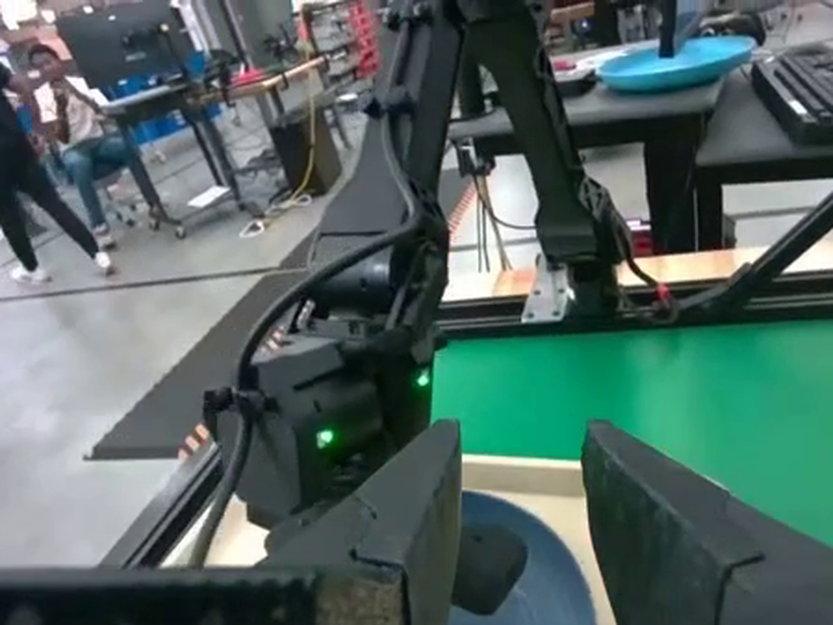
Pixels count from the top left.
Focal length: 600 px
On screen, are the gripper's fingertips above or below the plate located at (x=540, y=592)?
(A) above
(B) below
(A) above
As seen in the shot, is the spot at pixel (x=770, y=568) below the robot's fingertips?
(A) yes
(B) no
(A) yes
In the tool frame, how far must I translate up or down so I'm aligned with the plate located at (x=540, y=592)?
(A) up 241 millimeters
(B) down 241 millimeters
(B) down 241 millimeters
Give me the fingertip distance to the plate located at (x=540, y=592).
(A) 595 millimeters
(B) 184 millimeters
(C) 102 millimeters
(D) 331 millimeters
(D) 331 millimeters
